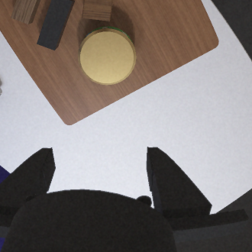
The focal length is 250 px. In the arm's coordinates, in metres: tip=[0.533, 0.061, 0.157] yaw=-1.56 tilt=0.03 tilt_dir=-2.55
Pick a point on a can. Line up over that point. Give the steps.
Can: pixel (107, 56)
Where the gripper would land: (107, 51)
Error right in the picture ≈ 0.000 m
Error up in the picture ≈ -0.007 m
Picture right, in the arm's axes = (cos(yaw), sin(yaw)) = (cos(-1.56), sin(-1.56)) = (0.011, -1.000)
Picture up, in the arm's axes = (-sin(yaw), cos(yaw)) = (1.000, 0.011)
Move = error right × picture right + error up × picture up = 0.000 × (0.011, -1.000) + (-0.007) × (1.000, 0.011) = (-0.007, 0.000) m
Goal = tip + move = (0.533, 0.061) + (-0.007, 0.000) = (0.526, 0.061) m
Distance to move = √((-0.007)² + 0.000²) = 0.007 m
Lined up already (within 0.02 m)? 0.007 < 0.02, so yes
